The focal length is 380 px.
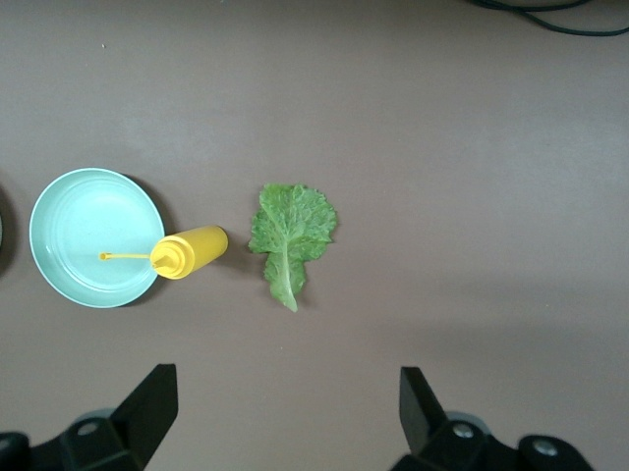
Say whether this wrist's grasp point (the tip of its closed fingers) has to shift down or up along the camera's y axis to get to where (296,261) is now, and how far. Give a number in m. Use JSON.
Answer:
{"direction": "up", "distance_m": 0.026}

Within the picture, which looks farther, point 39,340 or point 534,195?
point 39,340

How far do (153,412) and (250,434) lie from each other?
0.51m

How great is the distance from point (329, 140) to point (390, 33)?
16.0cm

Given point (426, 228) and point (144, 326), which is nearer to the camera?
point (426, 228)

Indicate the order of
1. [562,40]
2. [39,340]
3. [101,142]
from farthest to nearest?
[39,340] → [101,142] → [562,40]

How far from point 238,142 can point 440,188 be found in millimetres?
286

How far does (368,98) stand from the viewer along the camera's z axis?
0.51m

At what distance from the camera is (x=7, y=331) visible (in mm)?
583

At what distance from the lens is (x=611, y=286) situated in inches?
20.41

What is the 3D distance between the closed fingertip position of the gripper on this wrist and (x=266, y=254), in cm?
38.7

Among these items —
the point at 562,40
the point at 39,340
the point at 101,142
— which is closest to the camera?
the point at 562,40

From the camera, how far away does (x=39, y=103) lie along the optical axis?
53.8cm

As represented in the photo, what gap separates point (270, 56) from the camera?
51.1cm

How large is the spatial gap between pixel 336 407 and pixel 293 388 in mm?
71

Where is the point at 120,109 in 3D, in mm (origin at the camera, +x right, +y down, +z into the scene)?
(-277, -180, 532)

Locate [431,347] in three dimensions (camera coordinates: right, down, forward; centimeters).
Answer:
(16.5, 15.9, 54.4)

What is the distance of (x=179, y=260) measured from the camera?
398 millimetres

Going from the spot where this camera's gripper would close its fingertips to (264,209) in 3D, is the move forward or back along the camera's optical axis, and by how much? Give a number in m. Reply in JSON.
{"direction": "forward", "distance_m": 0.344}

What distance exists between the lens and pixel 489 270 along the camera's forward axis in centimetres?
52.6

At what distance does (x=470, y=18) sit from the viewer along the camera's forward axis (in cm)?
49.0

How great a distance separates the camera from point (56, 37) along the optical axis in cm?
52.6

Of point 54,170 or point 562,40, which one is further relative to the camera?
point 54,170

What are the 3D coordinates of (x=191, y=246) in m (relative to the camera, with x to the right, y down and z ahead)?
(-0.137, 0.011, 0.414)

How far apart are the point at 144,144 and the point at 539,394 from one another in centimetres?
66.8

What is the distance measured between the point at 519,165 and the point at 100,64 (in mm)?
593

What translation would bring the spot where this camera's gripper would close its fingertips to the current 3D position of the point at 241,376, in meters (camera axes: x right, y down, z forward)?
(-0.103, 0.149, 0.404)
